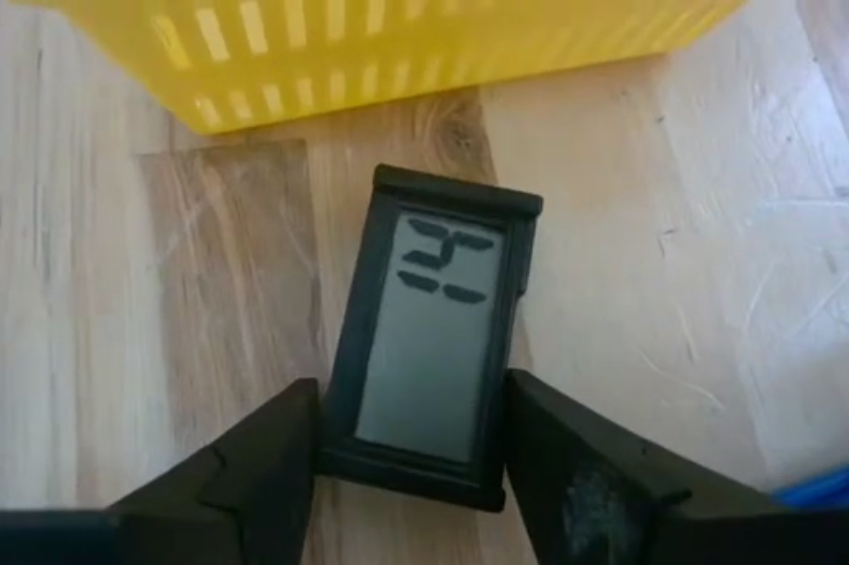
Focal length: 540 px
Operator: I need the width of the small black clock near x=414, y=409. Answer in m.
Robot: 0.032 m.
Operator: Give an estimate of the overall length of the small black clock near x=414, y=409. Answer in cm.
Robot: 6.0 cm.
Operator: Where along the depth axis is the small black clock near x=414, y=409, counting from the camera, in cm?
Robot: 10.0 cm.
